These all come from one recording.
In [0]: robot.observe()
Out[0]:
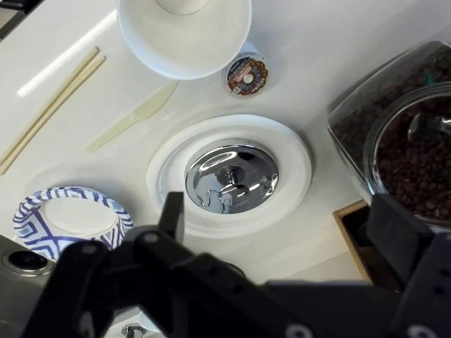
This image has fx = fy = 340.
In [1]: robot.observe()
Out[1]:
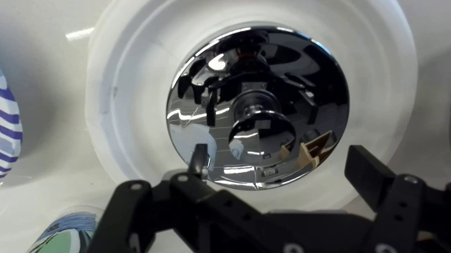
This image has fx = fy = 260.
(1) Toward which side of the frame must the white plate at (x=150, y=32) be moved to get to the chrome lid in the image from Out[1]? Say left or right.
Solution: right
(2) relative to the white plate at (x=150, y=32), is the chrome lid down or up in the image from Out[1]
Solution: down
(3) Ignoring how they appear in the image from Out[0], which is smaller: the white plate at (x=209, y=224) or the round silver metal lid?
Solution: round silver metal lid
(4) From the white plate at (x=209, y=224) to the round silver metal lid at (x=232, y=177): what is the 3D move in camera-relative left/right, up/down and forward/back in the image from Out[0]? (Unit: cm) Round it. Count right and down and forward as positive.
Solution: [+3, -7, -6]
